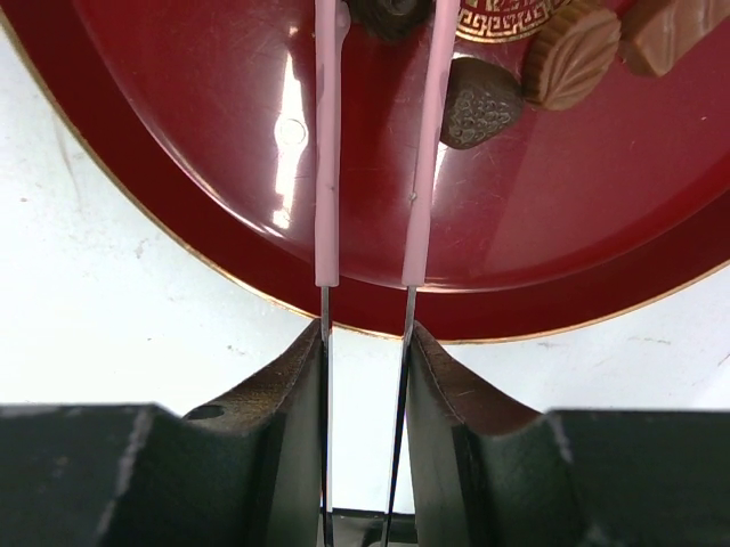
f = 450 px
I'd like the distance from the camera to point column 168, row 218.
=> 16.0 centimeters
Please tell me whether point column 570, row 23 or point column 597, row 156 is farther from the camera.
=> point column 597, row 156
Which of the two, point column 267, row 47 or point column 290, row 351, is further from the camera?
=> point column 267, row 47
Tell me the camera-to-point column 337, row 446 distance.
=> 26.8 centimeters
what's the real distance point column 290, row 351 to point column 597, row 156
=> 14.4 centimeters
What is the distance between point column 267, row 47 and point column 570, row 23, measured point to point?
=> 9.9 centimeters
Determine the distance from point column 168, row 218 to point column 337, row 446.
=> 17.2 centimeters
